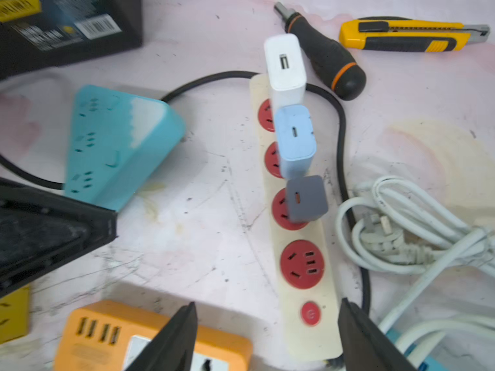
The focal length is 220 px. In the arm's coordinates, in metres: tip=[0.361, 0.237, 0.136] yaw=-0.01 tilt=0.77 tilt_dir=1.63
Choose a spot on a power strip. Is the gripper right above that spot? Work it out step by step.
Power strip: at (314, 337)
Going straight down, the gripper lands at: (275, 289)
Error right in the picture ≈ 0.031 m
Error up in the picture ≈ -0.031 m
Picture right, in the arm's axes = (cos(yaw), sin(yaw)) = (cos(-0.01), sin(-0.01)) = (1.000, -0.010)
Picture up, in the arm's axes = (-sin(yaw), cos(yaw)) = (0.010, 1.000)
Move = error right · picture right + error up · picture up = 0.031 · (1.000, -0.010) + (-0.031) · (0.010, 1.000) = (0.031, -0.031) m
New position = tip + move = (0.361, 0.237) + (0.031, -0.031) = (0.392, 0.206) m
Distance to move = √(0.031² + (-0.031)²) = 0.044 m
Lined up (within 0.02 m)? 0.044 ≥ 0.02, so no
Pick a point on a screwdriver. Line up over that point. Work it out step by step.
Screwdriver: at (324, 54)
Going straight down, the gripper lands at: (275, 289)
Error right in the picture ≈ 0.056 m
Error up in the picture ≈ 0.220 m
Picture right, in the arm's axes = (cos(yaw), sin(yaw)) = (cos(-0.01), sin(-0.01)) = (1.000, -0.010)
Picture up, in the arm's axes = (-sin(yaw), cos(yaw)) = (0.010, 1.000)
Move = error right · picture right + error up · picture up = 0.056 · (1.000, -0.010) + 0.220 · (0.010, 1.000) = (0.058, 0.219) m
New position = tip + move = (0.361, 0.237) + (0.058, 0.219) = (0.419, 0.456) m
Distance to move = √(0.058² + 0.219²) = 0.227 m
Lined up already (within 0.02 m)? 0.227 ≥ 0.02, so no
